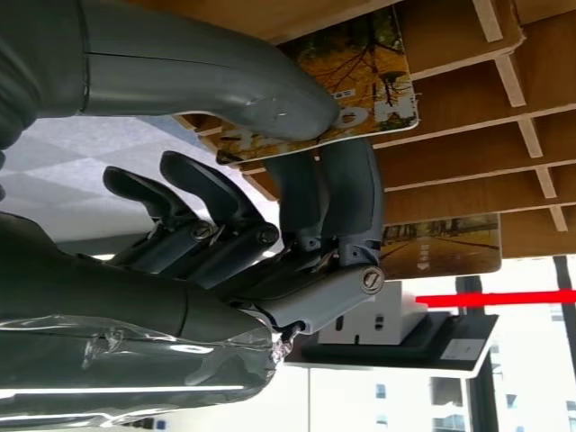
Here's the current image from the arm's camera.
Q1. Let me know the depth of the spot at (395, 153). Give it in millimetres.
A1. 156 mm

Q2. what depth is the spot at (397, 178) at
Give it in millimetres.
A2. 152 mm

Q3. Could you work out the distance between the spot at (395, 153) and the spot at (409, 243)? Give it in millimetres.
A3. 39 mm

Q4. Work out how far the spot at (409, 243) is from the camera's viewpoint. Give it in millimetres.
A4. 161 mm

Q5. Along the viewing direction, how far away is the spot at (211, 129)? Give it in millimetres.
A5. 144 mm

